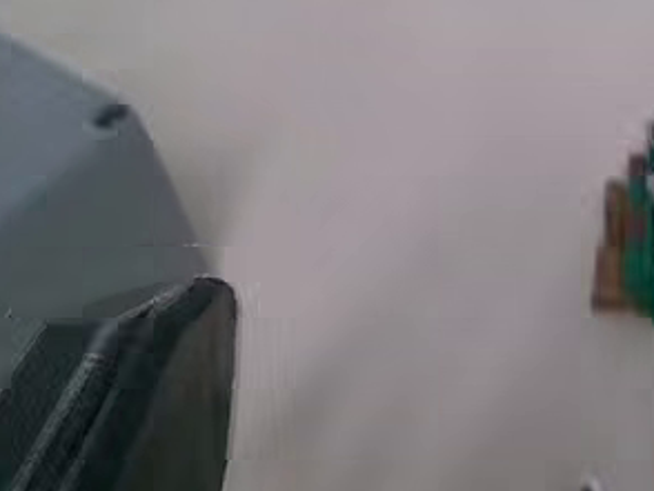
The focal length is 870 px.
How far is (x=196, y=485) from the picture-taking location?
82 millimetres

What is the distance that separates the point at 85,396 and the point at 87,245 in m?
0.119

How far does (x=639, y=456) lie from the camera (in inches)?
6.54

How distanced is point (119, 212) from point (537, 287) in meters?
0.094

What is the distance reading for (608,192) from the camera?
0.215 metres

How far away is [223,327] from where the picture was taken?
0.099 m

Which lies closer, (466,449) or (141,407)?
(141,407)

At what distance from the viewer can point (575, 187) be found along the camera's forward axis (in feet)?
0.715

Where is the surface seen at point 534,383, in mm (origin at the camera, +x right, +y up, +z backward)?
(45, -30, -184)

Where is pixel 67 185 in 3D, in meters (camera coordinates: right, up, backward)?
(-0.049, 0.011, -0.176)

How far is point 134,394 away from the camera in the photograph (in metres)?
0.071

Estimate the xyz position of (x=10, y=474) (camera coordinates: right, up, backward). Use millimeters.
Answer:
(-22, -16, -64)

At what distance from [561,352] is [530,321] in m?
0.011

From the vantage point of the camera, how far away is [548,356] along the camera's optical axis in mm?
188

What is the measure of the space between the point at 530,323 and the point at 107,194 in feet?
0.310

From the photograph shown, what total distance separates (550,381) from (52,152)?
0.367ft

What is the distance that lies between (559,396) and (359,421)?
43 millimetres

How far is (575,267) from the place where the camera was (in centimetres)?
20.2

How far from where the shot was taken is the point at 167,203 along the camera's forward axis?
199 millimetres
